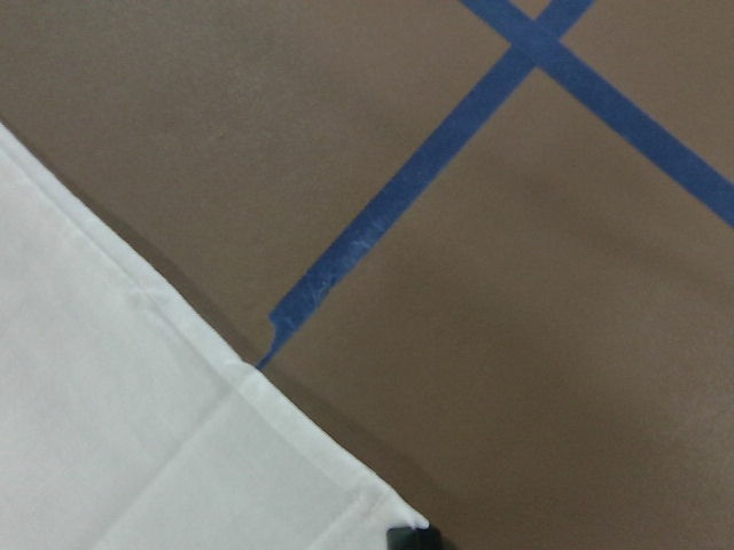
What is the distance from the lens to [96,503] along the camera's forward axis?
16.6 centimetres

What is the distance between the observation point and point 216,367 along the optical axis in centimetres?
16.7

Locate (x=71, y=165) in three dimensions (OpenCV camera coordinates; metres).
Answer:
(-0.099, -0.036, 0.178)

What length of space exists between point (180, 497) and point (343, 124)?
0.128 m

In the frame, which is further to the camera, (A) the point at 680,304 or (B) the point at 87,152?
(B) the point at 87,152

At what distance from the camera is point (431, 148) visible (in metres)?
0.167

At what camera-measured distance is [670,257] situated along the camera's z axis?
0.519ft

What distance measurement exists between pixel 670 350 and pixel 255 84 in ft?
0.502

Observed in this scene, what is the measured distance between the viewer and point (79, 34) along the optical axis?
18.0cm

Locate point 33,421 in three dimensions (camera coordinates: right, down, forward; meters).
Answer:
(-0.108, 0.048, 0.170)

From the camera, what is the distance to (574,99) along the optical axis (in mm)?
164

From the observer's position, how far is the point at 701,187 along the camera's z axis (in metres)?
0.159

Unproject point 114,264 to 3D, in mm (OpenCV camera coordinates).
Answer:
(-83, -3, 172)

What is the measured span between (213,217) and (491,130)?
92mm

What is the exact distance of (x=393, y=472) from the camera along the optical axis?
16.1cm

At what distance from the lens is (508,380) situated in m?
0.160

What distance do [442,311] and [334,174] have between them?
55 mm

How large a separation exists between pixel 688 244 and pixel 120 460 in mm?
186

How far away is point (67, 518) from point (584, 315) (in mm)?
173
